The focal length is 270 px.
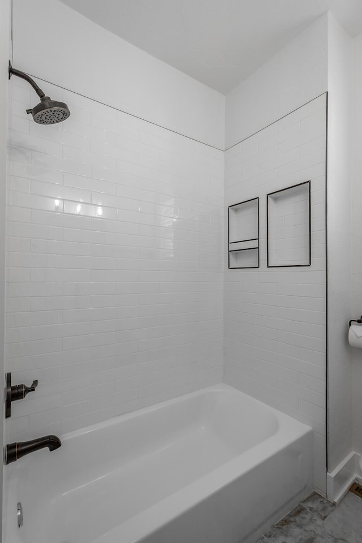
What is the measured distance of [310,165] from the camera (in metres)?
1.71

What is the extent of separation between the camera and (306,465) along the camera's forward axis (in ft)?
5.32

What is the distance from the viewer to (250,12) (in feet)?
5.34

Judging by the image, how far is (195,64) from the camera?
79.2 inches

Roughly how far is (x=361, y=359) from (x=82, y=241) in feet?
6.25

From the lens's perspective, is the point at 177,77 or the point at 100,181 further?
the point at 177,77

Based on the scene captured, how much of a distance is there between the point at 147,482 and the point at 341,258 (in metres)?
1.79

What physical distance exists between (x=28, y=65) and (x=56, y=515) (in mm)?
2368

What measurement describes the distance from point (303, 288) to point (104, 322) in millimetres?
1287

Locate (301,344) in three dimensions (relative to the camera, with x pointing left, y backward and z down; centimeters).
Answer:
(-77, -175, 47)

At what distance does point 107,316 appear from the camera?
1753 mm

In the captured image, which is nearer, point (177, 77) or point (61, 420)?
point (61, 420)

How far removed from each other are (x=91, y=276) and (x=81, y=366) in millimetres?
550

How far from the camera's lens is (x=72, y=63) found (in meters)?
1.62

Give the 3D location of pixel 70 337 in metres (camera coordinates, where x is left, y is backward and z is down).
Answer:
(0.65, -1.63, 0.39)

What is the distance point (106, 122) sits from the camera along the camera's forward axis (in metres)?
1.75

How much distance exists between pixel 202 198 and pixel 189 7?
1.15 m

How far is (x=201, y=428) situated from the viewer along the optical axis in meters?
2.08

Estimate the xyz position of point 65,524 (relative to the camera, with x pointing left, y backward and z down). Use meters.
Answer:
(0.57, -1.34, 1.25)

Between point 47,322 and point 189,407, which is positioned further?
point 189,407

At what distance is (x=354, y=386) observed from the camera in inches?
69.7
